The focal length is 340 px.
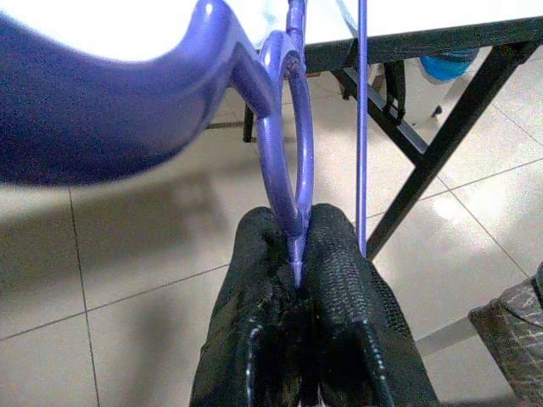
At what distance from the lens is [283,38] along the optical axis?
66 millimetres

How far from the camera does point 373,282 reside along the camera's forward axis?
6.3 centimetres

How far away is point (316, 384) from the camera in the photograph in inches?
2.53

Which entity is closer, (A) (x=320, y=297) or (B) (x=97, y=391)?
(A) (x=320, y=297)

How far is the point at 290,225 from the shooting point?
70mm

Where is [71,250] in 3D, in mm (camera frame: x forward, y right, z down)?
(827, -506, 111)

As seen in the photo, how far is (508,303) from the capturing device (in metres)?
0.48

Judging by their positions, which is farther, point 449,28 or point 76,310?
point 76,310

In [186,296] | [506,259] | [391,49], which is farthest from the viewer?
[506,259]

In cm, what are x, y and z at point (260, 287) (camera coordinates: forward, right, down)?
(6.1, -0.3, 1.5)

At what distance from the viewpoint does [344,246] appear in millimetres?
69

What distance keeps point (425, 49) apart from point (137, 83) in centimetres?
19.6

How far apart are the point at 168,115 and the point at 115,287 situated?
860mm

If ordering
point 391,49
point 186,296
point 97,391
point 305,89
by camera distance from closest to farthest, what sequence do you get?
point 305,89, point 391,49, point 97,391, point 186,296

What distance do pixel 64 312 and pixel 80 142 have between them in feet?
2.87

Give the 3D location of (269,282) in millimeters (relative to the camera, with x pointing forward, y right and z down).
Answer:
(62, -1, 14)

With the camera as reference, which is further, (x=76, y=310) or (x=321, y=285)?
(x=76, y=310)

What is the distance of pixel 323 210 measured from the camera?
84 mm

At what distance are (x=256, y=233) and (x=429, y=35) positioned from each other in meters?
0.17

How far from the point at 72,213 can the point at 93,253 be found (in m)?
0.14

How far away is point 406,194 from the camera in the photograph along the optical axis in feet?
1.83

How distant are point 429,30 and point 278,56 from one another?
0.16 meters

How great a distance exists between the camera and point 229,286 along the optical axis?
0.224 feet
